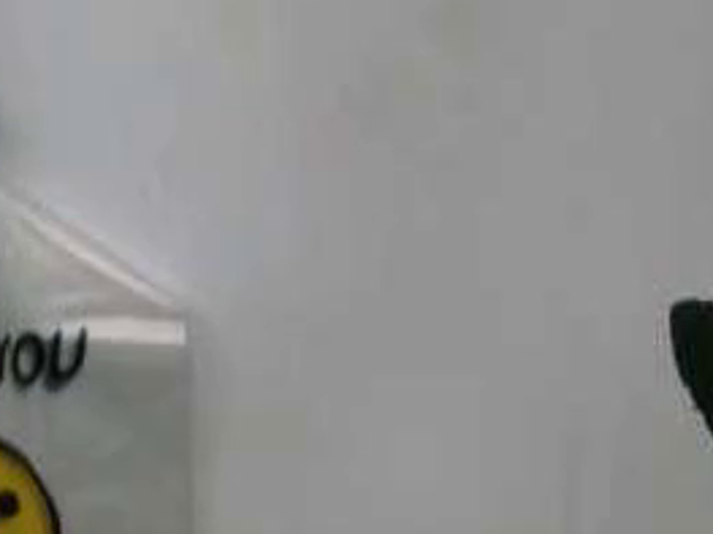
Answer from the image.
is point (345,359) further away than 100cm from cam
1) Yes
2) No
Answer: 2)
